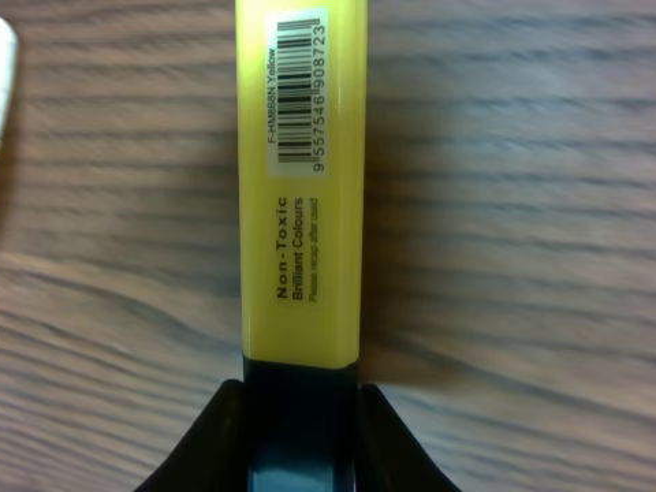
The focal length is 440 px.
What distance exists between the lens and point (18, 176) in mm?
108

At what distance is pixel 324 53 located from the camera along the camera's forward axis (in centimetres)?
7.1

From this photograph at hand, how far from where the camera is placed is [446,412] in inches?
4.17

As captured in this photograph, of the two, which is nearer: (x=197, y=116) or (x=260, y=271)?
(x=260, y=271)

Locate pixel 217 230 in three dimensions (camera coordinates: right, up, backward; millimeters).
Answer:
(-26, 4, -104)

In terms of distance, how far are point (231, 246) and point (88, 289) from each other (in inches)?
1.62

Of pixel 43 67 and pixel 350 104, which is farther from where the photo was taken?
pixel 43 67

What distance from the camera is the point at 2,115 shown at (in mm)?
105

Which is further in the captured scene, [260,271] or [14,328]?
[14,328]

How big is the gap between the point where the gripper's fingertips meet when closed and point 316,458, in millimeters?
15

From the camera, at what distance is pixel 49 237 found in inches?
4.32

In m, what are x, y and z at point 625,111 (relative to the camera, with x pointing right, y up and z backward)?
(0.059, 0.027, -0.090)

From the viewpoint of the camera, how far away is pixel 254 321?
8.0cm

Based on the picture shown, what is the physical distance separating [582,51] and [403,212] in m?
0.047

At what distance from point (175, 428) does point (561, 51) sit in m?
0.126

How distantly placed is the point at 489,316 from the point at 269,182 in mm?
59

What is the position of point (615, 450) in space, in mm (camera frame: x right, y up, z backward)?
(65, -46, -103)

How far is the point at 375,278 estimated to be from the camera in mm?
102

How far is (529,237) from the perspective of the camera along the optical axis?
0.096 m

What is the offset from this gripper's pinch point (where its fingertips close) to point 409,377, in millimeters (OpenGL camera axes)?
(24, 3, -11)

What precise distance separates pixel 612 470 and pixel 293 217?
9.5 centimetres

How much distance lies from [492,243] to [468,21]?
4.6 cm

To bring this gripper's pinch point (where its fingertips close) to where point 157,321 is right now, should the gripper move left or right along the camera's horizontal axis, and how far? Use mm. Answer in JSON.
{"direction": "left", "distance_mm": 39}

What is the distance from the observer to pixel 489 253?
0.098 meters

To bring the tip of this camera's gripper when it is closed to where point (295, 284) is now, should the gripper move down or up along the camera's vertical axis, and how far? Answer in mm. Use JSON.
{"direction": "up", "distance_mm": 28}
